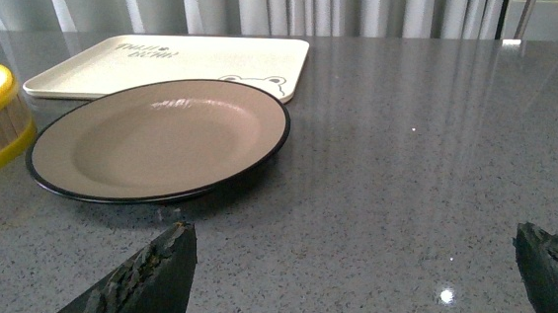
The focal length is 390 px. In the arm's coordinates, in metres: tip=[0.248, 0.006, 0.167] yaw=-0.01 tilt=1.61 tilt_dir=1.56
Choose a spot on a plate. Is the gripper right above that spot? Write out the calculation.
Plate: pixel (160, 142)
Where the gripper would land: below the image
Error right in the image: about -0.167 m
Error up in the image: about 0.269 m
Image right, in the arm's axes = (cos(yaw), sin(yaw)) = (cos(-0.01), sin(-0.01)) = (1.000, -0.010)
Image up, in the arm's axes = (-sin(yaw), cos(yaw)) = (0.010, 1.000)
Move = error right * image right + error up * image up = -0.167 * (1.000, -0.010) + 0.269 * (0.010, 1.000) = (-0.164, 0.271) m
New position = tip + move = (0.248, 0.006) + (-0.164, 0.271) = (0.084, 0.277) m
Distance to move = sqrt((-0.164)^2 + 0.271^2) = 0.317 m
Lined up (within 0.02 m)? 0.317 >= 0.02, so no
